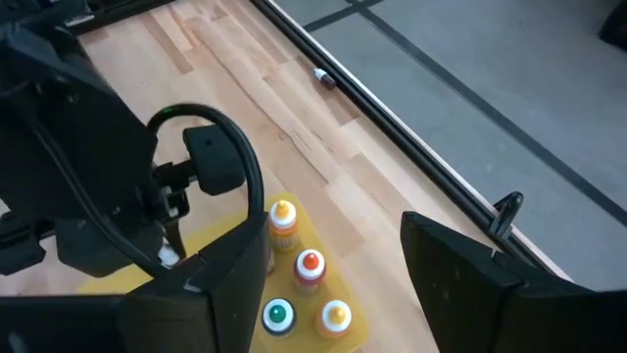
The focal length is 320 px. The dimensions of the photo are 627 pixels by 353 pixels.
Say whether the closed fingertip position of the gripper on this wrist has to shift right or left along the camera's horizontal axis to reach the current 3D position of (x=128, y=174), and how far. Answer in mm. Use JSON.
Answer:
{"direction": "left", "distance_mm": 103}

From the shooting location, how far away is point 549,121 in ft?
5.465

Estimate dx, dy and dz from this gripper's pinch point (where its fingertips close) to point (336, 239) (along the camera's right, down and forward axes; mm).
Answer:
(22, 69, 316)

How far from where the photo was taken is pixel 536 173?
150.9cm

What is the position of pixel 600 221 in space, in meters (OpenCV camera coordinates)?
(1.284, 0.211, 1.402)

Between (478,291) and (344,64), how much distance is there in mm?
1837

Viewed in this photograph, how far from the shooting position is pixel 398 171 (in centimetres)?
48.0

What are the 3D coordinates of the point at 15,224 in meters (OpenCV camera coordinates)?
(-0.217, 0.037, 0.231)

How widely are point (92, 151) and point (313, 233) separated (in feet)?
1.032

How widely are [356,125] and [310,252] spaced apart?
266mm

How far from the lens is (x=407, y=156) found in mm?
492

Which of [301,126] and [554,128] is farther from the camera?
[554,128]

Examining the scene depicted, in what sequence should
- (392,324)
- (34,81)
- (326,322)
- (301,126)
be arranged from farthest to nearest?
(301,126) → (392,324) → (326,322) → (34,81)

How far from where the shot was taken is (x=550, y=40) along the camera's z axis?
6.494 ft

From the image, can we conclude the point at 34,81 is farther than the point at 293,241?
No

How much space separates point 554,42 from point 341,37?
134.1cm

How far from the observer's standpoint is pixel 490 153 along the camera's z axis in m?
1.549

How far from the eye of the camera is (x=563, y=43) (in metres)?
1.969

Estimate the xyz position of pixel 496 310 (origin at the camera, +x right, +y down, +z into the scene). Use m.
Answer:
(0.037, 0.027, 0.063)

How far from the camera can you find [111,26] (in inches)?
24.00

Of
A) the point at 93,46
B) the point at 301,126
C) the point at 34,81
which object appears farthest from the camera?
the point at 93,46

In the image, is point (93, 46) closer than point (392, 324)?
No

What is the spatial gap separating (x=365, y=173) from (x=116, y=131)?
372 millimetres

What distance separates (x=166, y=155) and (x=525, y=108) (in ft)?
6.135

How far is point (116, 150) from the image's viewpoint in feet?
0.492

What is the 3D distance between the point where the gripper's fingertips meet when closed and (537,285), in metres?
0.058

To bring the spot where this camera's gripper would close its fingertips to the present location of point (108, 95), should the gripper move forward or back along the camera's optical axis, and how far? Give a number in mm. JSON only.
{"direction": "forward", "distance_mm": 28}
